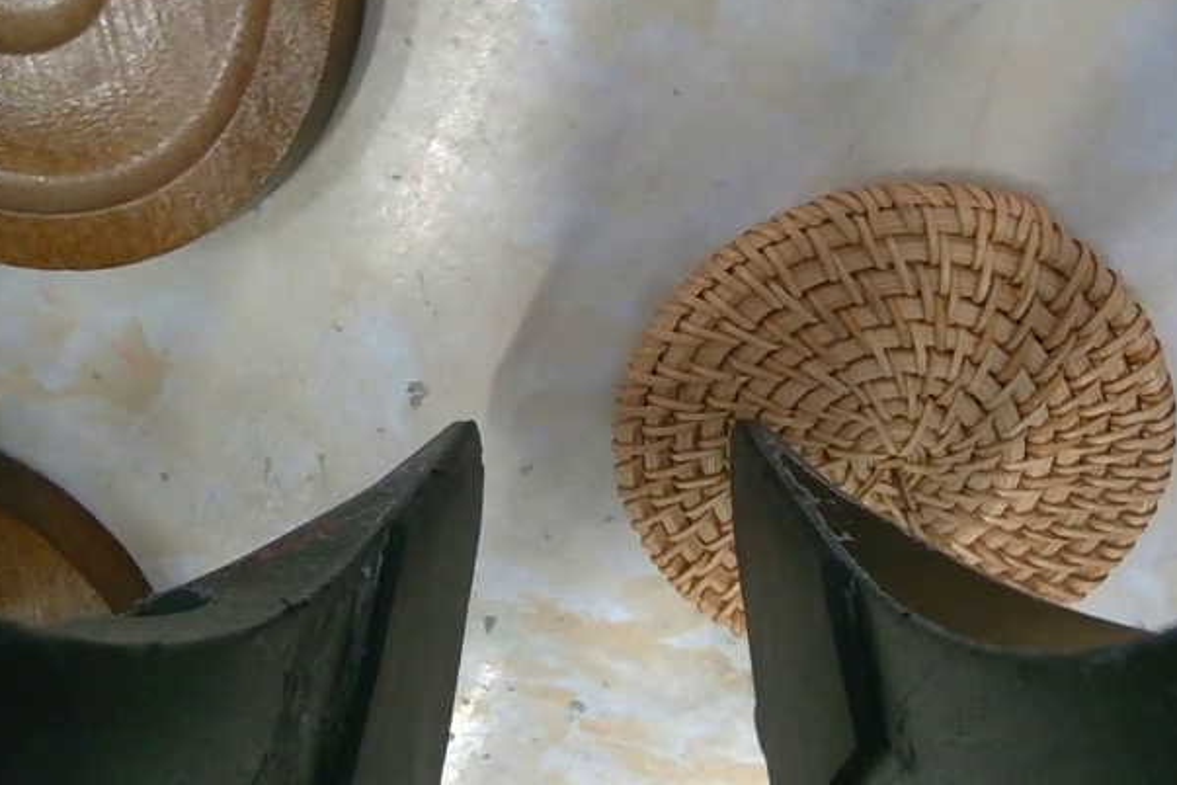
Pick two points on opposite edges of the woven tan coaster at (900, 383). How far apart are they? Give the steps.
Physical size ≈ 9.6 cm
Edge pixels: (613, 426), (1169, 377)
Size in the image = √((1169 - 613)² + (426 - 377)²) = 558 px
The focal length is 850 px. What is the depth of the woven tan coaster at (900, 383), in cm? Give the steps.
Distance from the camera = focal length × physical size / size in the image = 850 × 9.6 / 558 = 14.6 cm
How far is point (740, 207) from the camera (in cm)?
14.0
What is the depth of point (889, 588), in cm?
7.8
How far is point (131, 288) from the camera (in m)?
0.155
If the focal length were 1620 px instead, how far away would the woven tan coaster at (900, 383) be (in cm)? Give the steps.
Distance from the camera = focal length × physical size / size in the image = 1620 × 9.6 / 558 = 27.9 cm
